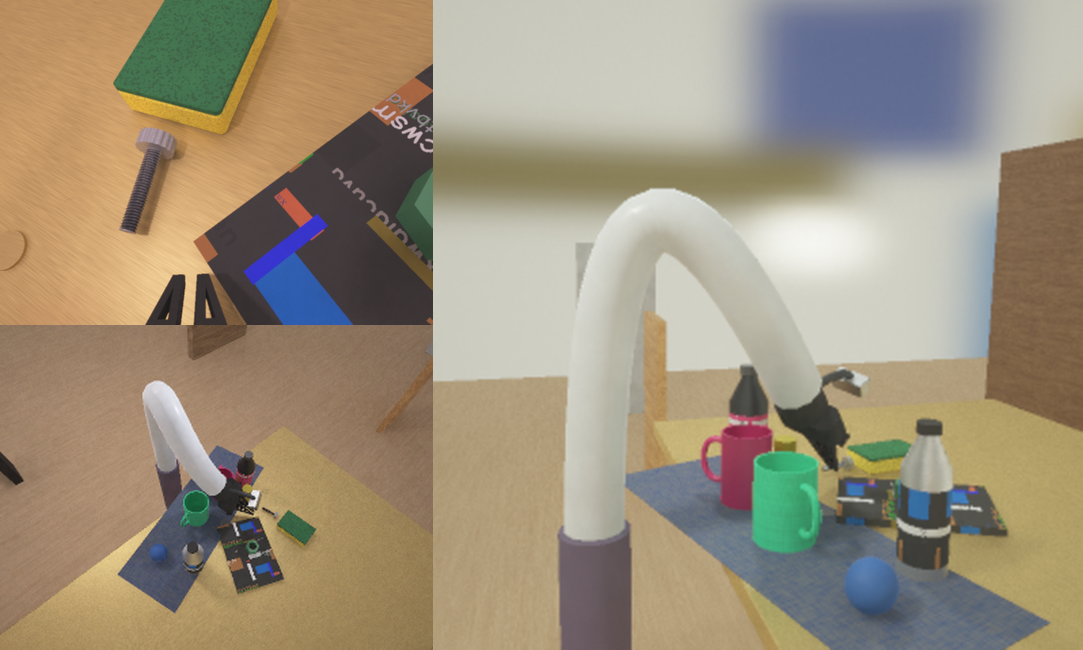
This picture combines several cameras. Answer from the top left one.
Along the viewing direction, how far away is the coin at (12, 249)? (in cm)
About 17.7 cm.
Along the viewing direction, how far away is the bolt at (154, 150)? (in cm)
About 17.4 cm.
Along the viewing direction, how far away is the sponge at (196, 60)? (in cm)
About 18.1 cm.
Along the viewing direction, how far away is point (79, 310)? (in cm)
About 15.8 cm.
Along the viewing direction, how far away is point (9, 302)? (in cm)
About 16.6 cm.
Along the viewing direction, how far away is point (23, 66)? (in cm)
About 24.6 cm.
